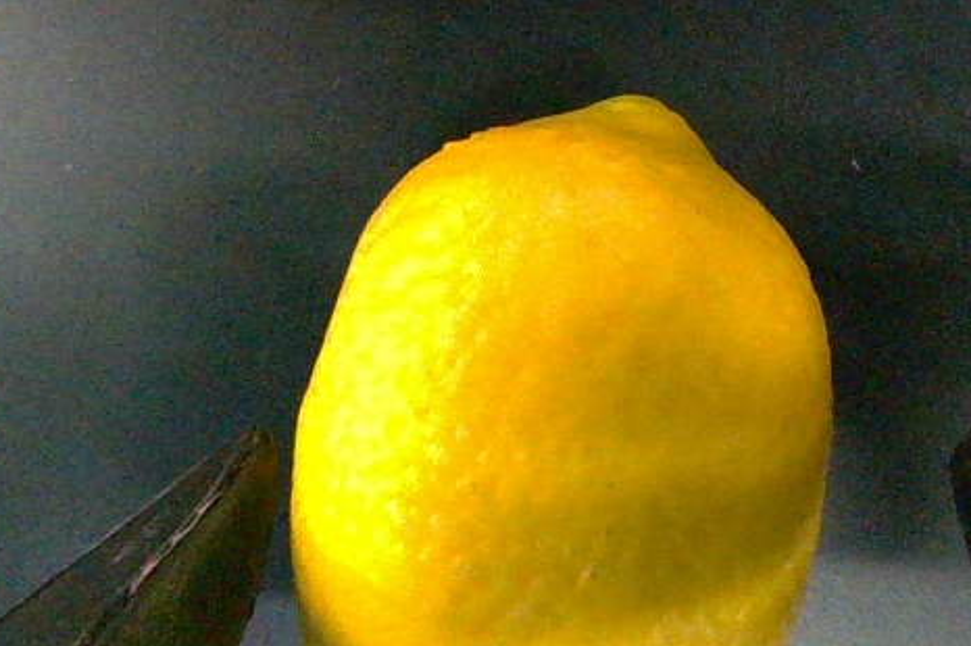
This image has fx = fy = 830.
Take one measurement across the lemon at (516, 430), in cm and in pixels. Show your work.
Physical size ≈ 5.5 cm
Edge pixels: (296, 430), (832, 430)
Size in the image = 832 - 296 = 536 px
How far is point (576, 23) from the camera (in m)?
0.131
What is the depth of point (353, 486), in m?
0.075
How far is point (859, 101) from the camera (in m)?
0.133
